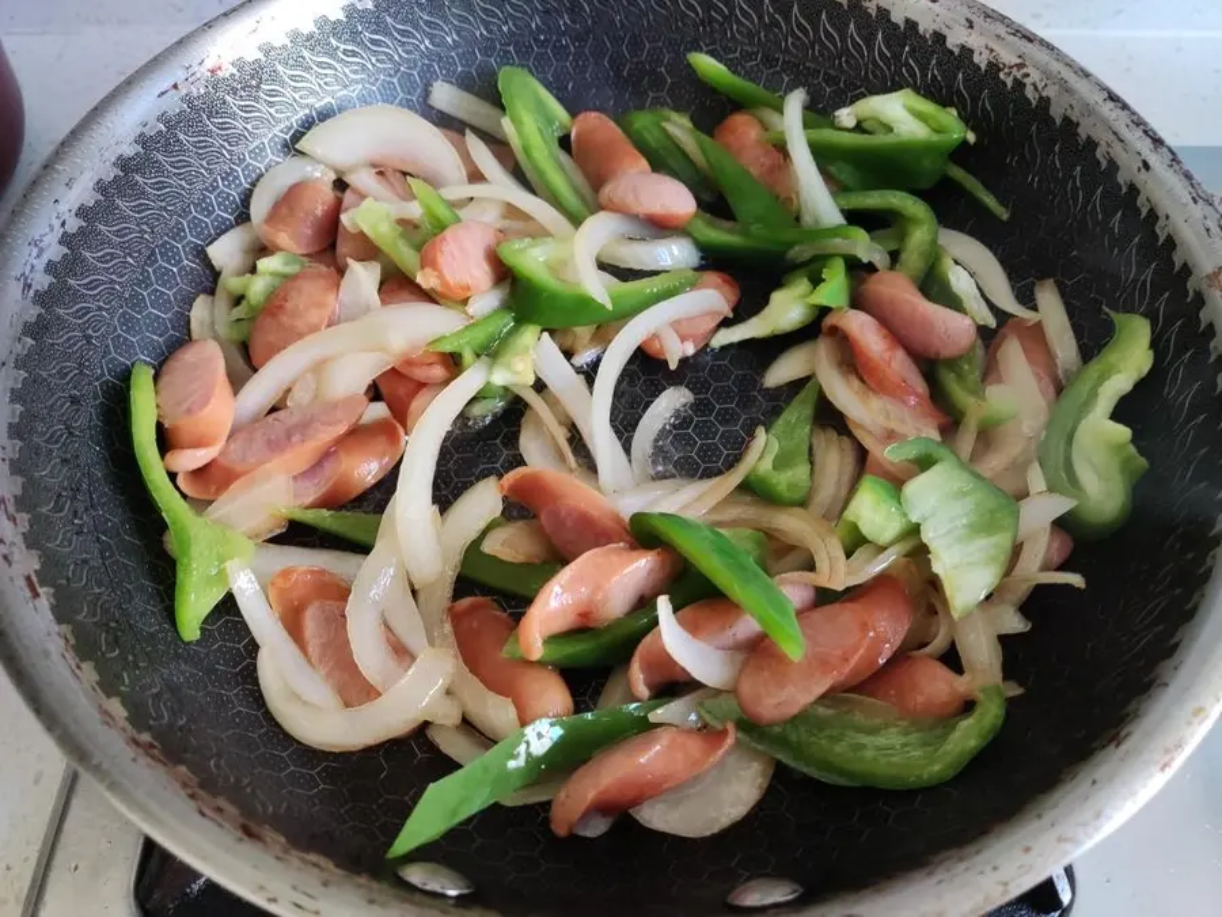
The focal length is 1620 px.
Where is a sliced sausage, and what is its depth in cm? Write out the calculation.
Pixel: (274, 444)
Edges: (181, 488), (367, 402)
Apparent size = sqrt((367 - 181)^2 + (488 - 402)^2) = 205 px
Actual size ≈ 4.8 cm
Depth = focal length * actual size / apparent size = 1620 * 4.8 / 205 = 37.9 cm
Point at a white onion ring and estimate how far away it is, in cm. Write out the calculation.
Pixel: (424, 473)
Edges: (410, 579), (478, 362)
Apparent size = sqrt((478 - 410)^2 + (579 - 362)^2) = 227 px
Actual size ≈ 5.3 cm
Depth = focal length * actual size / apparent size = 1620 * 5.3 / 227 = 37.8 cm
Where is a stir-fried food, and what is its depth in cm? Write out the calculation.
Pixel: (595, 535)
Edges: (139, 429), (1141, 470)
Apparent size = sqrt((1141 - 139)^2 + (470 - 429)^2) = 1003 px
Actual size ≈ 23.4 cm
Depth = focal length * actual size / apparent size = 1620 * 23.4 / 1003 = 37.8 cm
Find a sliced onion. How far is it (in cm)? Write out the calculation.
Pixel: (342, 341)
Edges: (239, 396), (448, 309)
Apparent size = sqrt((448 - 239)^2 + (396 - 309)^2) = 226 px
Actual size ≈ 5.5 cm
Depth = focal length * actual size / apparent size = 1620 * 5.5 / 226 = 39.4 cm
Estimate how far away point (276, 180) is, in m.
0.41
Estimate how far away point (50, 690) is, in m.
0.32
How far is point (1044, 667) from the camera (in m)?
0.35
